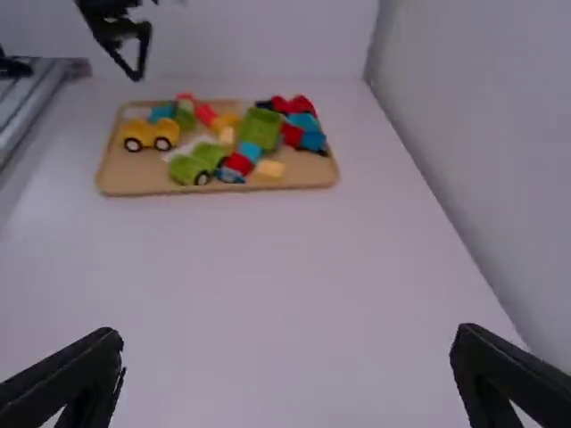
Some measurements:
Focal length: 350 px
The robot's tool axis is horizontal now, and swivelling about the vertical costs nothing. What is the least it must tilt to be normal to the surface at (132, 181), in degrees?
about 89°
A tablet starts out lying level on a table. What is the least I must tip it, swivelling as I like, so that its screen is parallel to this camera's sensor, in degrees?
about 44°
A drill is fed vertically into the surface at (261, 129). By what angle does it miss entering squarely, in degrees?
about 25°
